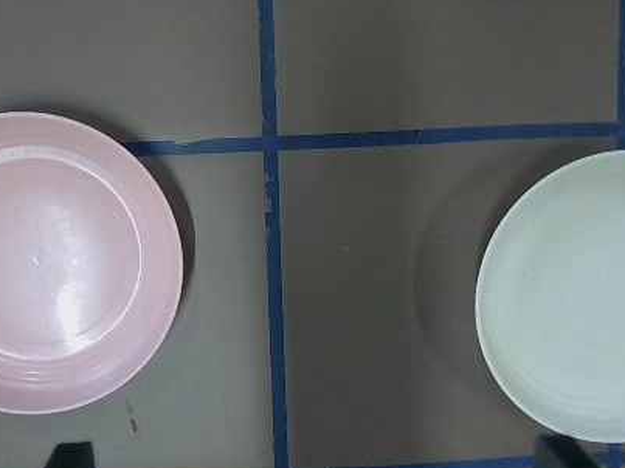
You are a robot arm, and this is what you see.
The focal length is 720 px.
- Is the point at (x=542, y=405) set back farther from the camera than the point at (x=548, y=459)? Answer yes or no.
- Yes.
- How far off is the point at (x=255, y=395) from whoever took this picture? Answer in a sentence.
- It's 0.519 meters away.
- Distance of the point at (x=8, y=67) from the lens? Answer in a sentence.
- It's about 0.461 meters away.
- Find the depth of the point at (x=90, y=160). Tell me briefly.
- Looks like 0.469 meters.
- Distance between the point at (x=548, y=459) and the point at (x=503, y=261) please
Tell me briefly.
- 0.371 meters
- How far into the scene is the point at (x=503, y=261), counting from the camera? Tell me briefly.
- Maybe 0.507 meters.
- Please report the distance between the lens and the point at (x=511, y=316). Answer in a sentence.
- It's about 0.519 meters away.
